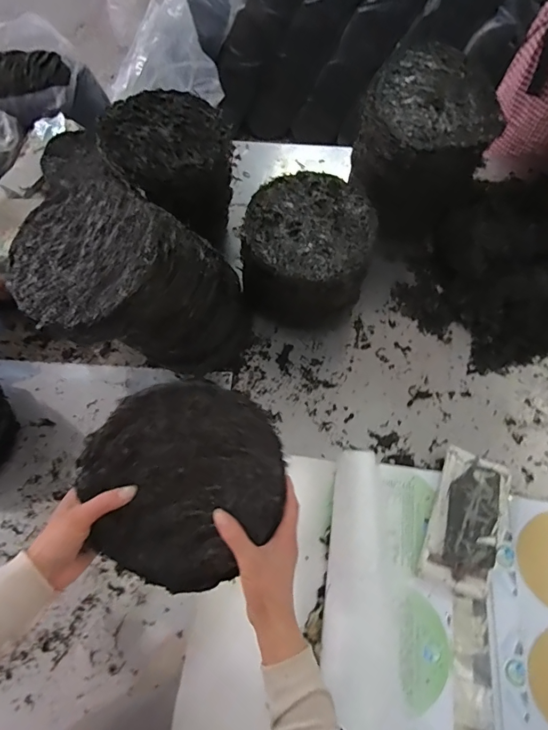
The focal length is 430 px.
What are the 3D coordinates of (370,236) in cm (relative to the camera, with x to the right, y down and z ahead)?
(14.5, -19.3, 63.9)

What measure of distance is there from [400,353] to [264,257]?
32.1cm

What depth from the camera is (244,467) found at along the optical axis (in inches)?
17.62

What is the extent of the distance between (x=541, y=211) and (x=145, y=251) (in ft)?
2.407

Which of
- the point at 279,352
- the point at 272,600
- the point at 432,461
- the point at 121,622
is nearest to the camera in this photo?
the point at 272,600

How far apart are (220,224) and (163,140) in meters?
0.188

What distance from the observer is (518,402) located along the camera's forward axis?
0.734 m

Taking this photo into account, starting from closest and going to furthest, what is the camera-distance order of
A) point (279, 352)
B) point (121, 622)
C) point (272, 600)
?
point (272, 600) < point (121, 622) < point (279, 352)

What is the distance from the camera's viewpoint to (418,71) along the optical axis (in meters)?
0.667

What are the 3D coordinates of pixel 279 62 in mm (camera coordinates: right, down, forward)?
(21, -1157, 1630)

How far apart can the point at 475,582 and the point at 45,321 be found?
0.668 metres

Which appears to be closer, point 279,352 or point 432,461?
point 432,461

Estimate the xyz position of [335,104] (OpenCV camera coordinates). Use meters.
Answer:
(0.247, -1.047, 1.714)

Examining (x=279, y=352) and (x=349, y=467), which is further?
(x=279, y=352)

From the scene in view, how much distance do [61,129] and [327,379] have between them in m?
0.781

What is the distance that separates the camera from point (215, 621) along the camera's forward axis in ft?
1.987

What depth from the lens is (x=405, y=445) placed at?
2.327 ft

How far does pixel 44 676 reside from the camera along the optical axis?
0.594 meters

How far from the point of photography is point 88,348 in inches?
30.84

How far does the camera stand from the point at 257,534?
17.28 inches

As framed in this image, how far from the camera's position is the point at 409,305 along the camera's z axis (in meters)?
0.805

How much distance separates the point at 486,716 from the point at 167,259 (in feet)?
2.361

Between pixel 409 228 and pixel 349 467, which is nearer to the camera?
pixel 349 467
